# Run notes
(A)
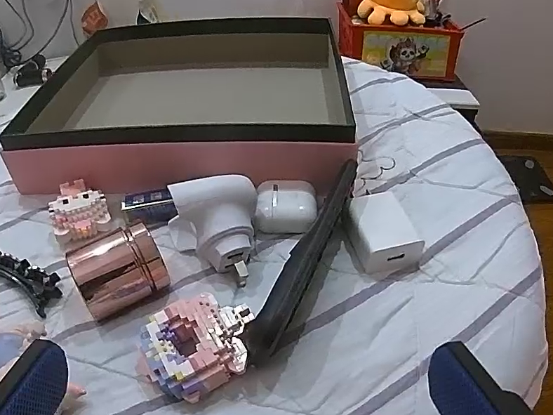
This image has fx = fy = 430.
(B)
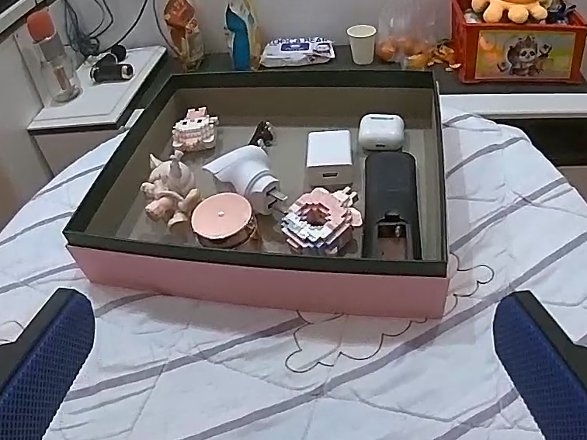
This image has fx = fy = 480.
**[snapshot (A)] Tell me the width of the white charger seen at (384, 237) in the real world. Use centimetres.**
Approximately 4.5 cm

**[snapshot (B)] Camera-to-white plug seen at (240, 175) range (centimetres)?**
Approximately 37.5 cm

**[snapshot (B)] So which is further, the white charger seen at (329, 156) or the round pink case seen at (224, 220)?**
The white charger

